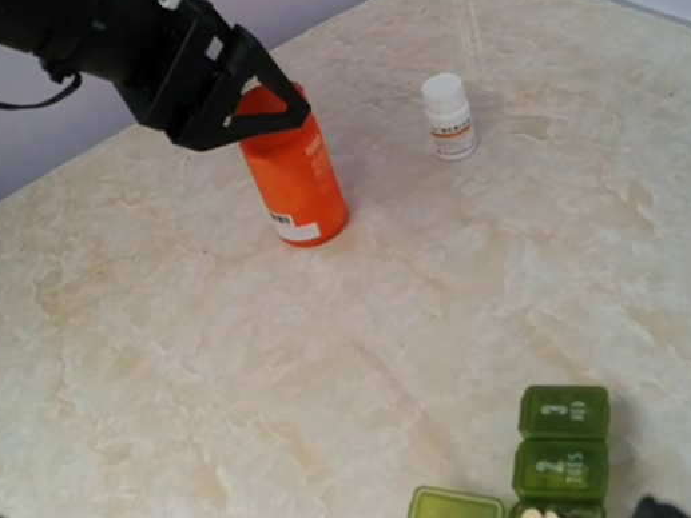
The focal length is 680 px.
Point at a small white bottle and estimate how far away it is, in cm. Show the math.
Pixel: (445, 100)
Edges: (438, 75), (461, 159)
Size in pixels = sqrt((461 - 438)**2 + (159 - 75)**2) = 87 px
Physical size ~ 6.5 cm
Depth = focal length * physical size / size in pixels = 680 * 6.5 / 87 = 50.8 cm
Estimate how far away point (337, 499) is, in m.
0.32
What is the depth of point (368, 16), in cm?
73.7
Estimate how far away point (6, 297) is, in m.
0.54
